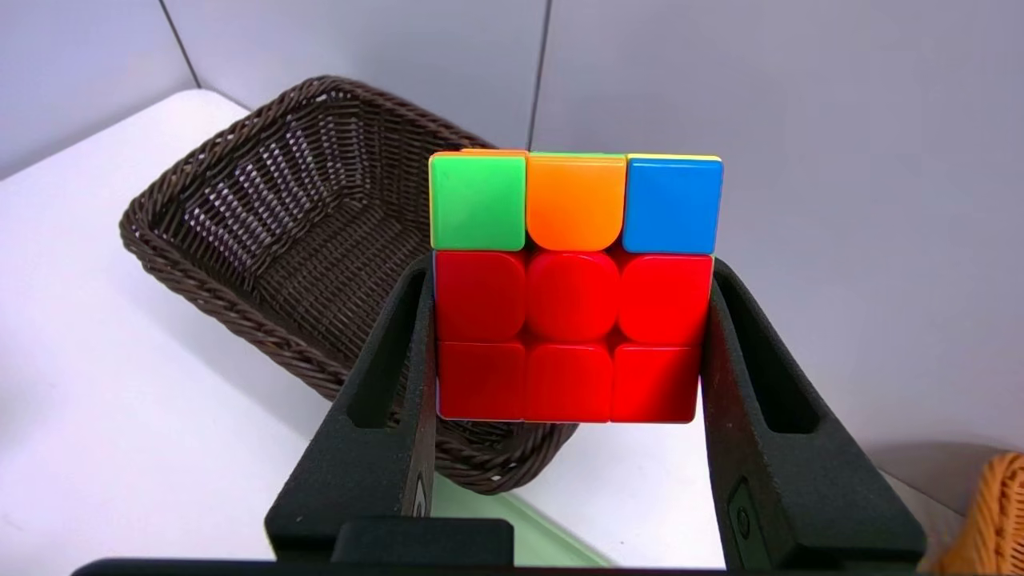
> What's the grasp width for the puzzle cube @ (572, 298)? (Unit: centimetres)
Looks like 6.0 cm.
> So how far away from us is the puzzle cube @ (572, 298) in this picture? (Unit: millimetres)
Approximately 115 mm.
